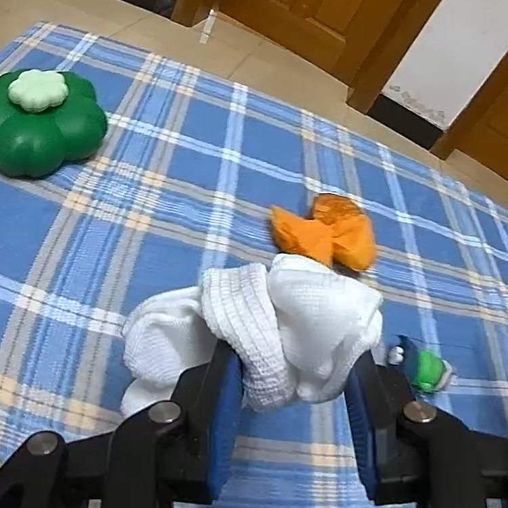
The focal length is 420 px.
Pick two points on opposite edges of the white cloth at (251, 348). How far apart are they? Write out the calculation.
Real span ≈ 3.9 cm
Edge pixels: (247, 265), (254, 407)
Apparent span = √((254 − 247)² + (407 − 265)²) = 142 px
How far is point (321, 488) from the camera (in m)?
0.168
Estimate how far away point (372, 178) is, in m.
0.365
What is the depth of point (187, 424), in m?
0.072
